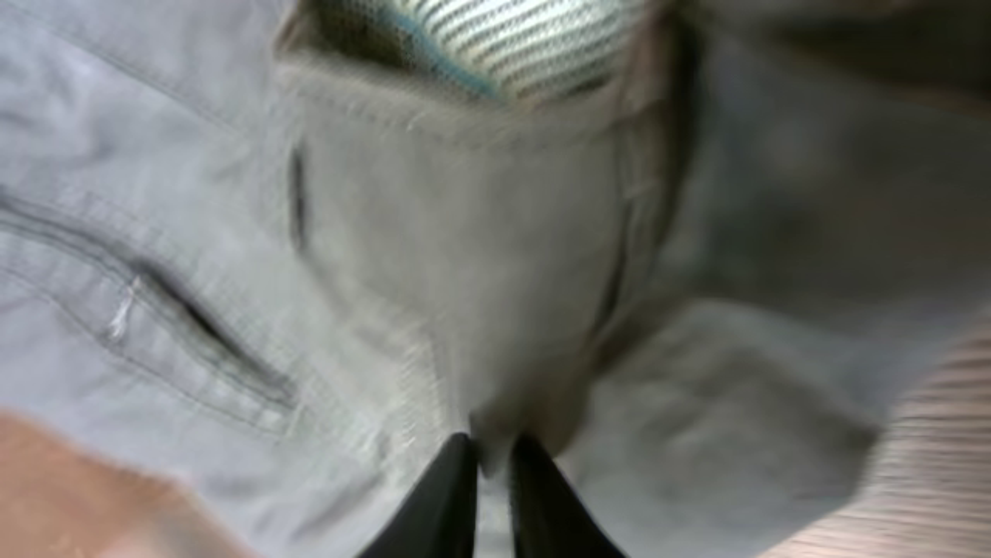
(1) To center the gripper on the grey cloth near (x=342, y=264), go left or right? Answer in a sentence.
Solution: The side of the gripper that the grey cloth near (x=342, y=264) is on is the left.
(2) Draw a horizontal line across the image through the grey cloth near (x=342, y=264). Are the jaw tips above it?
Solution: No.
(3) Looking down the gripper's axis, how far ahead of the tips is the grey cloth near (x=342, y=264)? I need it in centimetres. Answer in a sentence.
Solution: For the fingertips to be even with the grey cloth near (x=342, y=264), the arm must advance 5.5 cm.
